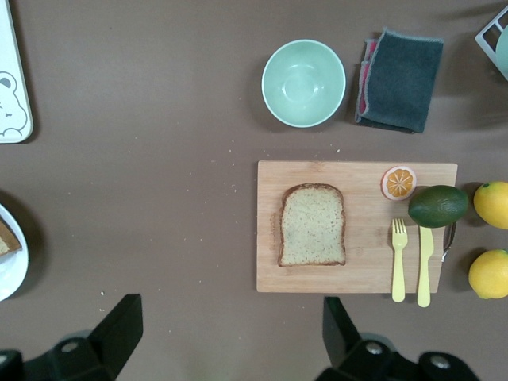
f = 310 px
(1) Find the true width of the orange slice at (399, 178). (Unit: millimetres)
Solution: 56 mm
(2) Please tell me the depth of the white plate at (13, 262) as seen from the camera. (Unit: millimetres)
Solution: 535 mm
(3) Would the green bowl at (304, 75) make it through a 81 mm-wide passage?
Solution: No
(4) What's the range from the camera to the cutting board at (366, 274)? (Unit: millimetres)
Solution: 547 mm
